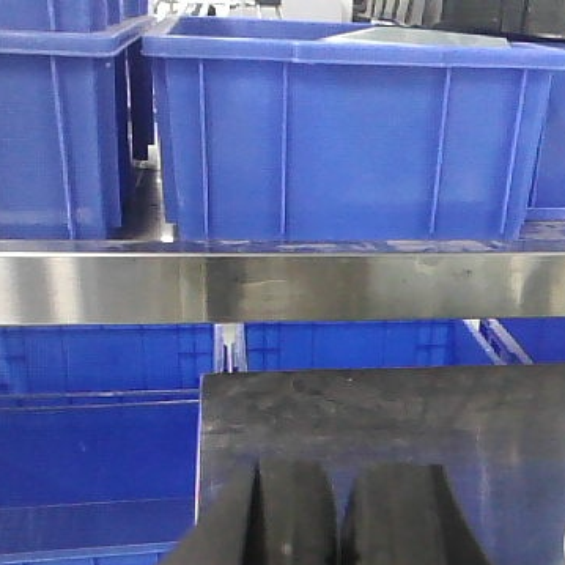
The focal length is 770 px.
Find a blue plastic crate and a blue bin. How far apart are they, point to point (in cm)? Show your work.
Blue plastic crate: pixel (302, 137), depth ~ 63.9 cm
Blue bin: pixel (76, 362), depth ~ 140.0 cm
Offset in the image plane ~ 46.8 cm
Depth offset = 140.0 - 63.9 = 76.1 cm
Total distance = sqrt(offset in the image plane**2 + depth offset**2) = sqrt(46.8**2 + 76.1**2) = 89.3 cm
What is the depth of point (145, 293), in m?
0.607
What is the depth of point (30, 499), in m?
1.126
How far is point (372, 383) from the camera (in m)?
0.636
